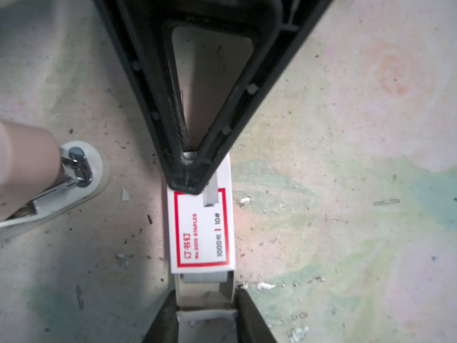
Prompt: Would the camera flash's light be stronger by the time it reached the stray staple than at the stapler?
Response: no

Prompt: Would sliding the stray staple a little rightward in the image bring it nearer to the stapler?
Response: no

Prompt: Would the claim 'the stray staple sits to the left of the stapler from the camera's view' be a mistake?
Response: yes

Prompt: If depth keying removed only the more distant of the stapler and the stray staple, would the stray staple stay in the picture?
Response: no

